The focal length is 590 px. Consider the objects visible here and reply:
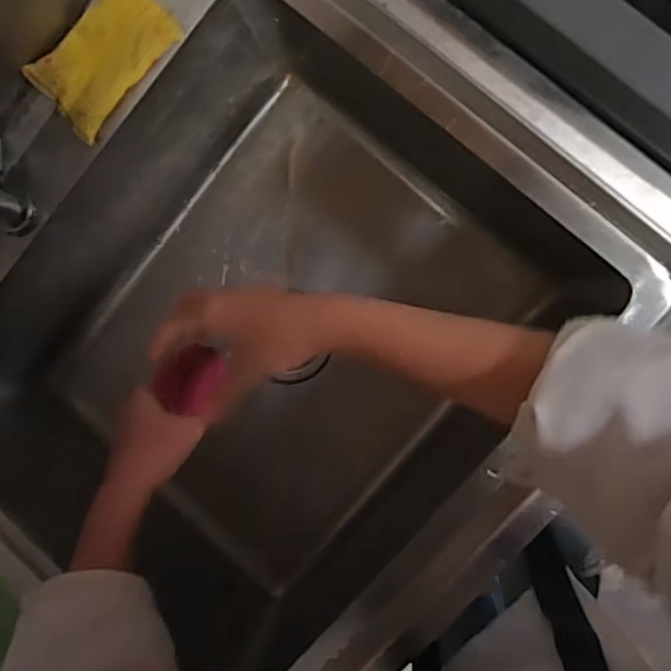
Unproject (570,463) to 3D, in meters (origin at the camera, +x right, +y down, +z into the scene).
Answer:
(0.112, 0.061, 0.293)

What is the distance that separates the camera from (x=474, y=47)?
450mm

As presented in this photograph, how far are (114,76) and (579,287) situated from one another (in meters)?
0.507

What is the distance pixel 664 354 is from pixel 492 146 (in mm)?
248

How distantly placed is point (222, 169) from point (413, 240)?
24.4 cm

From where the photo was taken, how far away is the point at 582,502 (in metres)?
0.301

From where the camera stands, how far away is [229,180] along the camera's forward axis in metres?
0.705

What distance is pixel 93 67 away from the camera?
0.486 metres

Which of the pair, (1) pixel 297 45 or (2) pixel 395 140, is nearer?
(1) pixel 297 45

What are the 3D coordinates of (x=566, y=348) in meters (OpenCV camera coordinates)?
(0.111, 0.005, 0.294)

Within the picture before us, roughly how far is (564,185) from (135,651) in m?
0.439

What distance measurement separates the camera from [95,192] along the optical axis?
0.569 metres

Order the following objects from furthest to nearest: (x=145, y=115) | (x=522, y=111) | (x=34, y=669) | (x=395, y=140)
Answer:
(x=395, y=140) → (x=145, y=115) → (x=522, y=111) → (x=34, y=669)

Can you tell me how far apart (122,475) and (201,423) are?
0.067 m

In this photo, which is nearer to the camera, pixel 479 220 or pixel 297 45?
pixel 297 45

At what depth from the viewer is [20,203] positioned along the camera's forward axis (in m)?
0.502

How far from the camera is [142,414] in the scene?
0.443m

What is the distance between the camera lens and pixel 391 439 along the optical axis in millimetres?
735

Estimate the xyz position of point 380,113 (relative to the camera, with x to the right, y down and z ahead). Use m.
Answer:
(0.049, -0.246, 0.649)

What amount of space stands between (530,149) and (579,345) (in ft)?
0.731

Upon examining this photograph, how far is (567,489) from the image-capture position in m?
0.303

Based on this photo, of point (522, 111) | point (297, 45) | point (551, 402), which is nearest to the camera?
point (551, 402)

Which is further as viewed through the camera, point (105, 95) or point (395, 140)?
point (395, 140)
